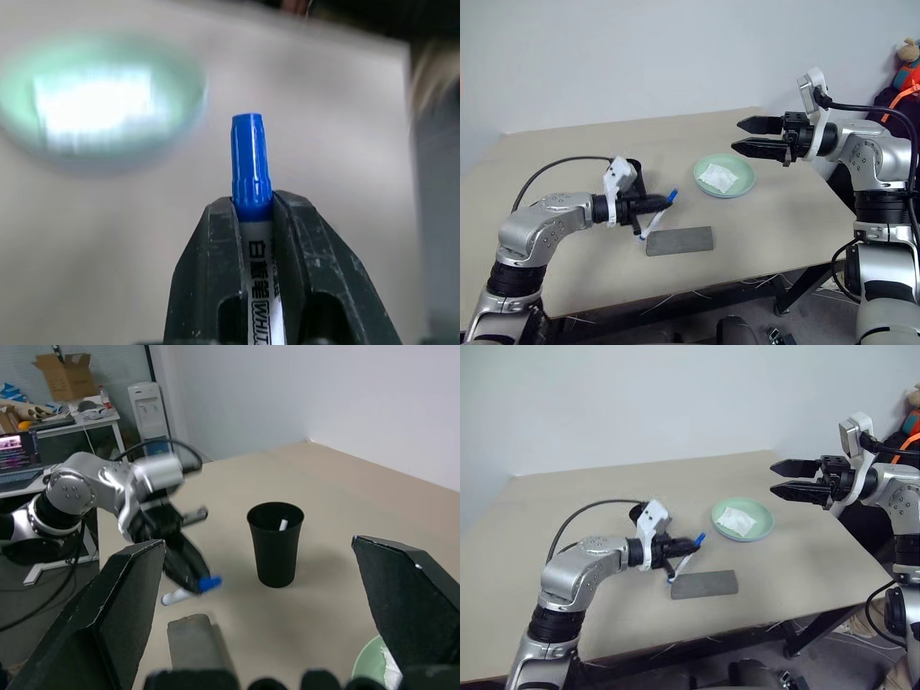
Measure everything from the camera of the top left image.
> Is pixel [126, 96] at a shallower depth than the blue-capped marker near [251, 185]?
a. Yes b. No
b.
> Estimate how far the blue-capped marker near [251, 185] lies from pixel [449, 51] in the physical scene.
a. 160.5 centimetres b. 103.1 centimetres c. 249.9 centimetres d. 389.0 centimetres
b.
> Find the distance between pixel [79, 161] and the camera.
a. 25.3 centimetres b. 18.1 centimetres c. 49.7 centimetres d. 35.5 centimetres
a.
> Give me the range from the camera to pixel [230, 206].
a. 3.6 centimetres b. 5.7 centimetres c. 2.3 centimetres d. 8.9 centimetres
d.
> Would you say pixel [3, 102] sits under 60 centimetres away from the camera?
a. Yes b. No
a.
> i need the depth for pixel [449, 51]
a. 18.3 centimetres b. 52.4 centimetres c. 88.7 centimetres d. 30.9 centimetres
c.
